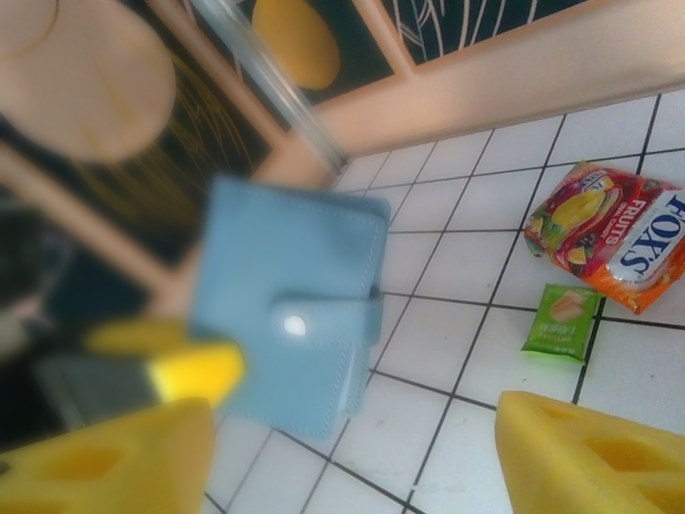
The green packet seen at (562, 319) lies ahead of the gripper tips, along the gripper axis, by 0.226 m.
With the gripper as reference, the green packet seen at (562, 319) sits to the right.
